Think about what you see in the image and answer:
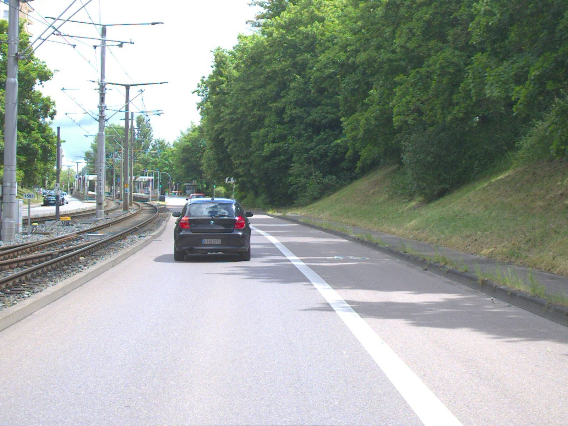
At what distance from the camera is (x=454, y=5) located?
149 feet

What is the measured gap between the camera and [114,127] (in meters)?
67.1

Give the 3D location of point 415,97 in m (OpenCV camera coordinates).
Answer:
(5.03, -4.42, 46.73)

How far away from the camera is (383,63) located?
54.3 metres

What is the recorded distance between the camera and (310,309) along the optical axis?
1616 centimetres

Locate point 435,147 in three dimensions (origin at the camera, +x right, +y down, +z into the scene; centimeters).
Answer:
(569, -246, 4576)

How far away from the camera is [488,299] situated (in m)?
17.9

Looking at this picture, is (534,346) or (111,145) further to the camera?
(111,145)

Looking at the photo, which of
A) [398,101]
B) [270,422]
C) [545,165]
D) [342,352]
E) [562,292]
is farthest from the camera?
[398,101]

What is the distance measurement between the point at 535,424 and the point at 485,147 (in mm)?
42056

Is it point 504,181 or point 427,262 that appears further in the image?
point 504,181

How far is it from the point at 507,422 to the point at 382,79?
184 feet

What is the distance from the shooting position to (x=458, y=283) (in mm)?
21168

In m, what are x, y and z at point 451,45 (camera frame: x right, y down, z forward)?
(6.21, -6.20, 45.32)

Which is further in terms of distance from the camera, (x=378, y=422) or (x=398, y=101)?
(x=398, y=101)

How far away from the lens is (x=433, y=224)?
37785mm

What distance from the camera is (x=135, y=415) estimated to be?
8452mm

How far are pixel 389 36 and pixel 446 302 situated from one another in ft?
134

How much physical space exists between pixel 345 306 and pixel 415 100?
3024cm

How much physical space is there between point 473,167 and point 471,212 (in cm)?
953

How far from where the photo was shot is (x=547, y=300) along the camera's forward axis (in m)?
15.8

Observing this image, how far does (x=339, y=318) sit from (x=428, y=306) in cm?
216

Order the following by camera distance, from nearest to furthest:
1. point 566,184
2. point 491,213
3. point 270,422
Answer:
point 270,422, point 566,184, point 491,213
